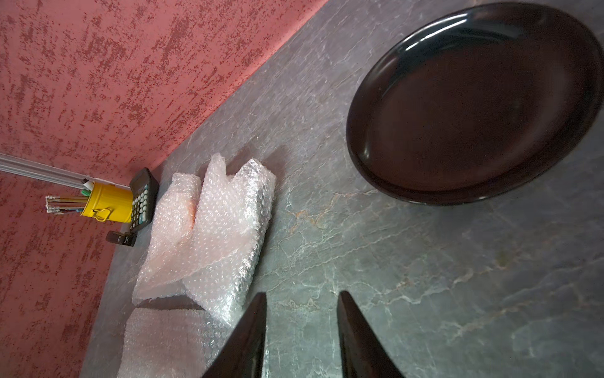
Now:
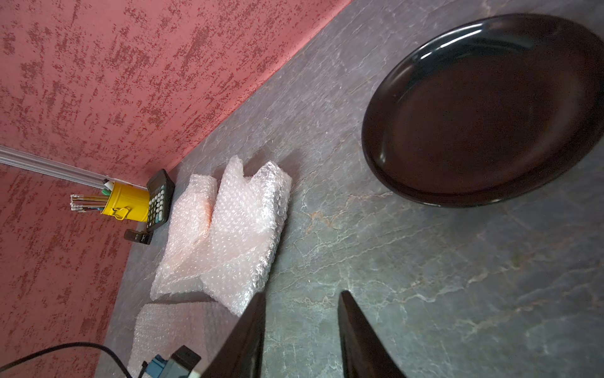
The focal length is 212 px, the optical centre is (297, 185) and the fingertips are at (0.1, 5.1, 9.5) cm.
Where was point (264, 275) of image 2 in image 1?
[247, 278]
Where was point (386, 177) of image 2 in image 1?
[370, 174]
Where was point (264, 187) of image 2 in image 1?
[247, 186]
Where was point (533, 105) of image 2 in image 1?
[519, 97]
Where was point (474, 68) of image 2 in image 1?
[459, 60]
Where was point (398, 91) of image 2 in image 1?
[382, 85]
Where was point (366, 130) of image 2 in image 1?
[351, 126]
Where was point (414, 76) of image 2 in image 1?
[398, 68]
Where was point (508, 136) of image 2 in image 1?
[494, 130]
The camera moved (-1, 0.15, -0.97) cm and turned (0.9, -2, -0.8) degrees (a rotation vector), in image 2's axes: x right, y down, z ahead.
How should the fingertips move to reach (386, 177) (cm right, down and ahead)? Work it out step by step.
Match in image 1: (370, 174)
Lens distortion: small
Corrected for the turn = (370, 174) rotated by (-0.9, 2, 0.8) degrees = (378, 178)
Disparity in x = 378 - 386 = -8 px, too small to triangulate
Depth by eye ~ 18.4 cm
Right of the camera = (x - centre x) * depth / focal length = (386 - 297) * 18.4 / 212 = 7.7 cm
Down from the camera = (y - centre y) * depth / focal length = (177 - 185) * 18.4 / 212 = -0.7 cm
Offset = (right, down, depth) - fingertips = (7.7, -0.7, 18.4) - (0.1, 5.1, 9.5) = (7.6, -5.8, 8.9) cm
Would closing now pinch that exact spot? no
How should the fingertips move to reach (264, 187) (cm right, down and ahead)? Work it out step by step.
Match in image 1: (247, 186)
Lens distortion: small
Corrected for the turn = (247, 186) rotated by (-0.9, 2, 0.8) degrees = (255, 189)
Disparity in x = 255 - 264 = -9 px, too small to triangulate
Depth by eye ~ 25.7 cm
Right of the camera = (x - centre x) * depth / focal length = (264 - 297) * 25.7 / 212 = -4.0 cm
Down from the camera = (y - centre y) * depth / focal length = (187 - 185) * 25.7 / 212 = 0.2 cm
Offset = (right, down, depth) - fingertips = (-4.0, 0.2, 25.7) - (0.1, 5.1, 9.5) = (-4.1, -4.9, 16.2) cm
Would closing now pinch that exact spot? no
